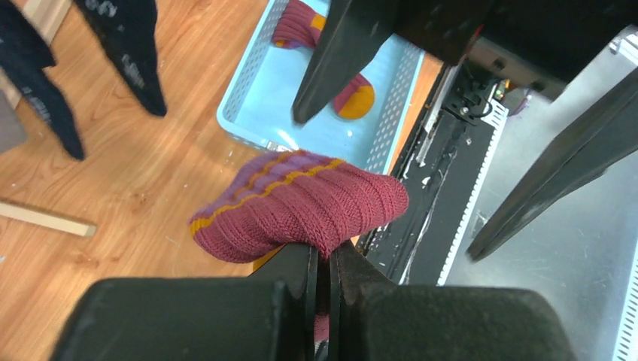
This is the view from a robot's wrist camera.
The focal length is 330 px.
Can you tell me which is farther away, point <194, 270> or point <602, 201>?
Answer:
point <602, 201>
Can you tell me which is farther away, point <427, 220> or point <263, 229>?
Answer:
point <427, 220>
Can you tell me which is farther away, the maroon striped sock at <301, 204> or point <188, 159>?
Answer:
point <188, 159>
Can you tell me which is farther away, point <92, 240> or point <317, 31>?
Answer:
point <317, 31>
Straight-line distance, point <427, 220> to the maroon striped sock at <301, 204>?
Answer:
0.420 m
